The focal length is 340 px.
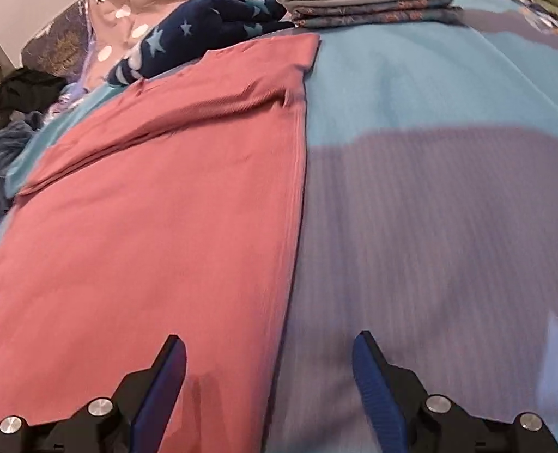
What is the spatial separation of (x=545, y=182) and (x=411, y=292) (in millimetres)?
102

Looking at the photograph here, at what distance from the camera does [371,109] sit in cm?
21.4

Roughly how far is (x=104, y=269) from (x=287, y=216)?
121 mm

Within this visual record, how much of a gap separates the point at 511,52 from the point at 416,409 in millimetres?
367

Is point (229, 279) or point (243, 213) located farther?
point (243, 213)

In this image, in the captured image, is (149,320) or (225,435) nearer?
(225,435)

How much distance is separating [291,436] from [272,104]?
0.22 metres

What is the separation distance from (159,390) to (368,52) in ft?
1.04

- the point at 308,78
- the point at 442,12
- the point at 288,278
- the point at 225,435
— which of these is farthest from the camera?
the point at 442,12

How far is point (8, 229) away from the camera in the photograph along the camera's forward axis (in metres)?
0.33

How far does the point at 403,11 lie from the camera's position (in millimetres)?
329

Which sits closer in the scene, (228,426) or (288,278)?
(228,426)

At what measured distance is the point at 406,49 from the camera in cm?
26.9

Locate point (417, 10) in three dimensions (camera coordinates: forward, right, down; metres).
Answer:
(0.325, 0.170, -0.271)

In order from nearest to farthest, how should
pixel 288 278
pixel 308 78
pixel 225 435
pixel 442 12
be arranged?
1. pixel 225 435
2. pixel 288 278
3. pixel 308 78
4. pixel 442 12

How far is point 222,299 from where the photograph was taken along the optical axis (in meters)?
0.14

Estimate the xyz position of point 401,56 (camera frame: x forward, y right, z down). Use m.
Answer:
(0.260, 0.110, -0.155)

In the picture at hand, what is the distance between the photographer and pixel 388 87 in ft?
0.75

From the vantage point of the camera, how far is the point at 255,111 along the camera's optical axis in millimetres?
249

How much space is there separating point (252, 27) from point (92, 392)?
1.669ft

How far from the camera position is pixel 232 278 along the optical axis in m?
0.15

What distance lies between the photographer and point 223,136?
0.24m

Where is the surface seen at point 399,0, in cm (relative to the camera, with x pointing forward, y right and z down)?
(32.4, 14.8, -28.2)
